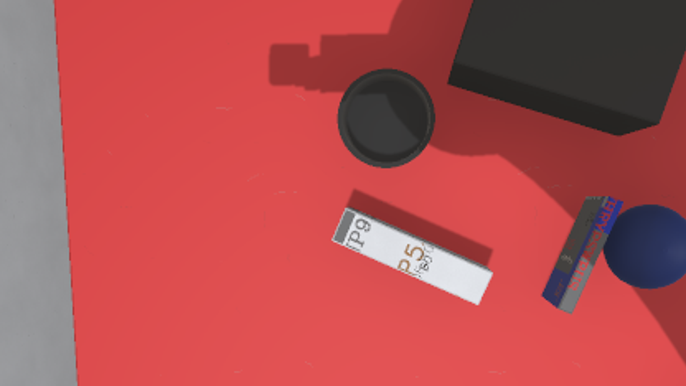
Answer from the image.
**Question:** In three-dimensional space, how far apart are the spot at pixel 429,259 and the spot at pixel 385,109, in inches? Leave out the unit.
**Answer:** 3.4

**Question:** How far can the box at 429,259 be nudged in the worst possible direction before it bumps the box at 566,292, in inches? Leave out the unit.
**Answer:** 1.3

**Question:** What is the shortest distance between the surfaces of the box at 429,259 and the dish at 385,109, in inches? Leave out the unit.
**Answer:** 1.0

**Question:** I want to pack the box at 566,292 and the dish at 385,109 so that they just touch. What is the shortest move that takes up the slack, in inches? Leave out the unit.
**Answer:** 3.5

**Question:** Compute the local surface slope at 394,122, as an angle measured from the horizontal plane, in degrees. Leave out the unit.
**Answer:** 0

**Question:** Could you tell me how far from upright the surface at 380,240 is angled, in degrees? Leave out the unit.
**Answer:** 90

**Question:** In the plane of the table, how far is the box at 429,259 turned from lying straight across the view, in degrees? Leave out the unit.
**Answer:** 23

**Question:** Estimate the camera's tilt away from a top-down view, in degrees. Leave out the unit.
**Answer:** 7

